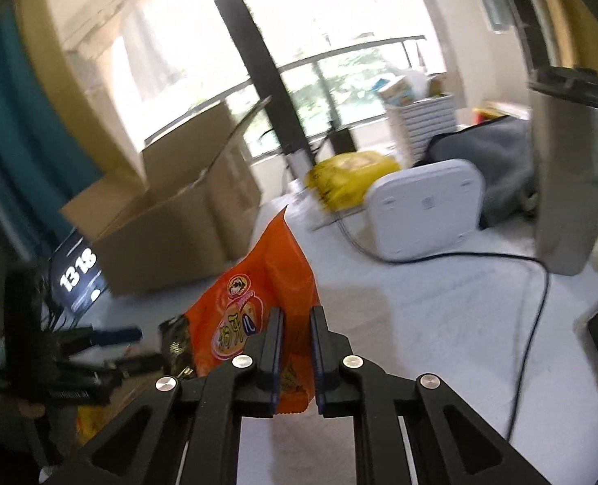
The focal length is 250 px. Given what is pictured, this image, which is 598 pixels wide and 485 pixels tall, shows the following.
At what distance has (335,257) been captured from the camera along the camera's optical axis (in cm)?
28.8

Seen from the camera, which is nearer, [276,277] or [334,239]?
[276,277]

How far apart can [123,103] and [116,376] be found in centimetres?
219.9

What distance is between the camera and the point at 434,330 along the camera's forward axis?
16.7 centimetres

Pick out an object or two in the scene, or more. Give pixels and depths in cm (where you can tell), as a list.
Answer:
- metal tumbler [572, 172]
- black cable [545, 290]
- yellow bag [348, 176]: 29.2 cm
- open cardboard box [176, 233]: 31.2 cm
- white table covering [442, 307]: 18.0 cm
- orange snack bag [258, 307]

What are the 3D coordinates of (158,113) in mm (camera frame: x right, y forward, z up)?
(-1171, 1673, 1092)

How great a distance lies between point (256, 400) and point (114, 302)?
1.699 ft

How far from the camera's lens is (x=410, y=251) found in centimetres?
22.4

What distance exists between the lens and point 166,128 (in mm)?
1753

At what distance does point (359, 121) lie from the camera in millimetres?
1833

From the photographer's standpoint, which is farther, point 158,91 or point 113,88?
point 113,88

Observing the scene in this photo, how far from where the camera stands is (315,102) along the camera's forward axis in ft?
5.722

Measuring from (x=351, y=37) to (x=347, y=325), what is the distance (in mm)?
2118

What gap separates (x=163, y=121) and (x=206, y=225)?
2012mm

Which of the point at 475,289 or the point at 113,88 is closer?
the point at 475,289

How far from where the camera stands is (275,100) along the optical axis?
457 mm

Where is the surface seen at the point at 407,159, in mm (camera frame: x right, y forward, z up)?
(165, 345, 128)

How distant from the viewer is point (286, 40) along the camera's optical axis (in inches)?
57.63
